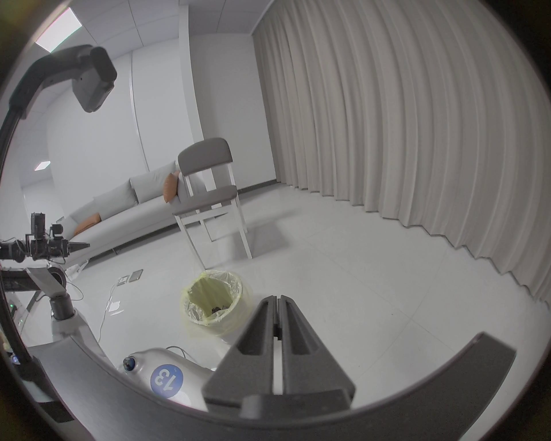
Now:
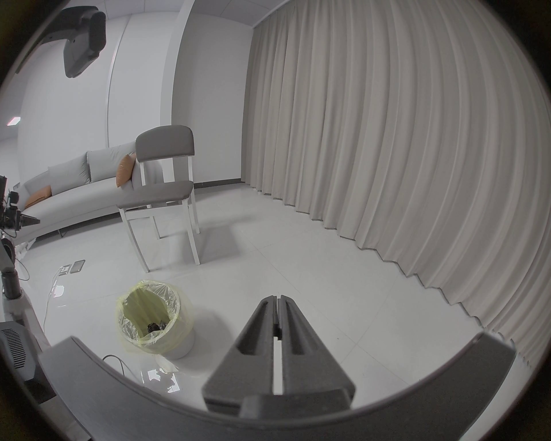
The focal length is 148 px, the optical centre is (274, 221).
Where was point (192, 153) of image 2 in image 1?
[230, 160]
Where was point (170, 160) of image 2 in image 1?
[210, 171]
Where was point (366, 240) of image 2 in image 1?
[411, 218]
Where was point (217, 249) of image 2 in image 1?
[266, 243]
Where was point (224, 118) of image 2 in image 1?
[249, 125]
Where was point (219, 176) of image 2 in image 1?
[256, 180]
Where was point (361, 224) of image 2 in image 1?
[402, 201]
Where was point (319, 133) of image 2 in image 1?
[343, 119]
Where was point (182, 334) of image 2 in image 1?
[244, 313]
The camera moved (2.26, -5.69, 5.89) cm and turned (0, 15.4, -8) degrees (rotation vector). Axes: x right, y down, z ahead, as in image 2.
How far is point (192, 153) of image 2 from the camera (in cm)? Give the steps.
In image 1: (230, 160)
Lens distortion: too large to triangulate
Estimated depth ≈ 83.7 cm
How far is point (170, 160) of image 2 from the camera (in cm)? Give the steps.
In image 1: (210, 171)
Lens distortion: too large to triangulate
Estimated depth ≈ 124.7 cm
